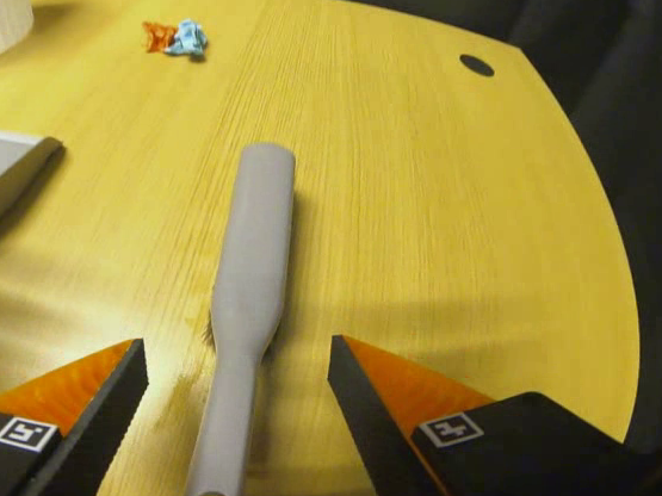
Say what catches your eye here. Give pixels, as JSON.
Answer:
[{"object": "small broom", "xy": [248, 273]}]

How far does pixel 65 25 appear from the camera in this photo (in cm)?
31.7

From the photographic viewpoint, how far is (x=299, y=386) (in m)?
0.200

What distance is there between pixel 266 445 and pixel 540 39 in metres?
0.770

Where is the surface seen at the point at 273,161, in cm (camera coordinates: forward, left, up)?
(21.3, 3.2, 5.6)

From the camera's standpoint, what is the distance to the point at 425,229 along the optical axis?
27.6 centimetres

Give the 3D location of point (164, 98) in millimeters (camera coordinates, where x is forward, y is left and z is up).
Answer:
(284, 142, 146)

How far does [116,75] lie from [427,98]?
32.1 centimetres

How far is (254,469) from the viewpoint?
17.0 centimetres

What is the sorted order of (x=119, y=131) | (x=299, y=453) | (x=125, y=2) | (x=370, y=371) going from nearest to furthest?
(x=370, y=371), (x=299, y=453), (x=119, y=131), (x=125, y=2)

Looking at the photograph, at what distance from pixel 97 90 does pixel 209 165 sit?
0.508 feet

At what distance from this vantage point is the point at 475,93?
1.325 ft

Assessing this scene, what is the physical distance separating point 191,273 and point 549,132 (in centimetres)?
44.0

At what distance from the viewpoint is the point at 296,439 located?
18.4 centimetres

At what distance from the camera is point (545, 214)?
0.322 metres

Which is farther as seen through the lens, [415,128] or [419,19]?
[419,19]

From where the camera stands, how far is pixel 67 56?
0.941 ft

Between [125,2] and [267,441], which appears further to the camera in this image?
[125,2]
